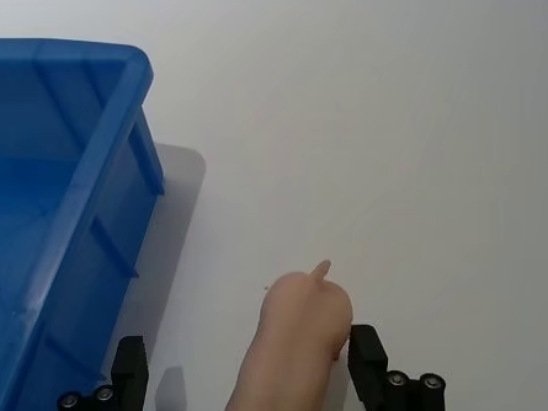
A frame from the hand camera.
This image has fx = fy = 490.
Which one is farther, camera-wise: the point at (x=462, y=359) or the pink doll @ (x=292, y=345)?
point at (x=462, y=359)

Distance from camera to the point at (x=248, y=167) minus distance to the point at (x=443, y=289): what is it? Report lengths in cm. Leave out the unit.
4.3

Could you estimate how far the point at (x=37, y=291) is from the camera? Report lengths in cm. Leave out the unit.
13.6

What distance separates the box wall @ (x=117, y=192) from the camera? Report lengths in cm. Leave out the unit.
19.0

